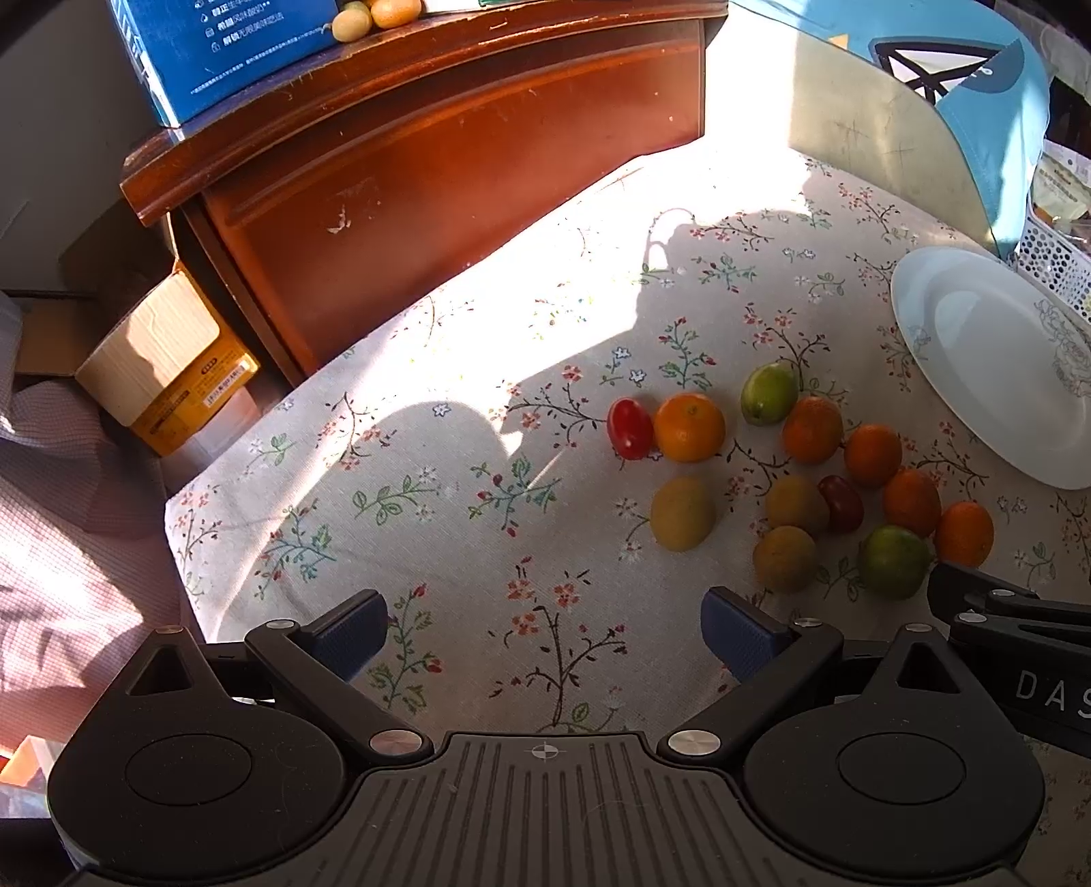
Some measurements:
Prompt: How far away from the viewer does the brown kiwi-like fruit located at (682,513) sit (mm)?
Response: 196 mm.

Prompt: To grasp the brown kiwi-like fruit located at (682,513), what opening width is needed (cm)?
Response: 2.8 cm.

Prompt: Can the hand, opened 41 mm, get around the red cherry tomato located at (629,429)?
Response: Yes.

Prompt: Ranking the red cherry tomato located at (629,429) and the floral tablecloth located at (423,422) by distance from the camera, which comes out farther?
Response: The floral tablecloth.

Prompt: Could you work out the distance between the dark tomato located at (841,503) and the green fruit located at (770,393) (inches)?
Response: 2.4 in.

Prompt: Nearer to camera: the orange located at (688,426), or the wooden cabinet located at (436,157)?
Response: The orange.

